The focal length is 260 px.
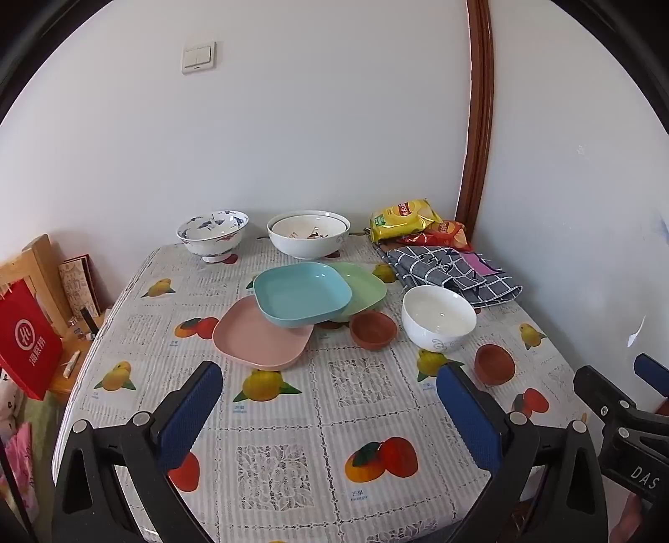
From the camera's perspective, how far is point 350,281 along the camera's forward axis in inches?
19.67

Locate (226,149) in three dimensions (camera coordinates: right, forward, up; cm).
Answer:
(-26.6, 55.2, 36.5)

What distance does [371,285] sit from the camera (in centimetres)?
47.4

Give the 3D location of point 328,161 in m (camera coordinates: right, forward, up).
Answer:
(-0.006, 0.628, 0.345)

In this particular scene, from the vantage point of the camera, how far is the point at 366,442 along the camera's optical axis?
0.256 meters

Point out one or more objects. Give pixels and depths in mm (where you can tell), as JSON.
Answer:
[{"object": "tabletop", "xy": [292, 417], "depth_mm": 278}, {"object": "green plate", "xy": [361, 287], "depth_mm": 481}, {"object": "blue plate", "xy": [301, 294], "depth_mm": 421}, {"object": "small brown bowl", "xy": [371, 329], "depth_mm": 393}, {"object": "large white bowl", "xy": [308, 233]}, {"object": "pink plate", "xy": [261, 338], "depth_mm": 374}]

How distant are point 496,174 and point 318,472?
0.842 m

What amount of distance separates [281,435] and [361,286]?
30.5cm

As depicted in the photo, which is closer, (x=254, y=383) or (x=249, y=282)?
(x=254, y=383)

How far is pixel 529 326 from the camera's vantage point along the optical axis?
412mm

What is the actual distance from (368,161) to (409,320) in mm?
499

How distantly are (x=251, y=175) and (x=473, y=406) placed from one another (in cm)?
68.5

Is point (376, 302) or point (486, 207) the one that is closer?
point (376, 302)

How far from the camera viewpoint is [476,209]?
72.0 centimetres

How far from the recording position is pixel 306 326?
1.240 feet

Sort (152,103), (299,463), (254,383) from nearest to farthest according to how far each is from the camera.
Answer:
(299,463), (254,383), (152,103)

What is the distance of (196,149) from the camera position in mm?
530

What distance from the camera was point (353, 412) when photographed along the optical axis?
0.288 m
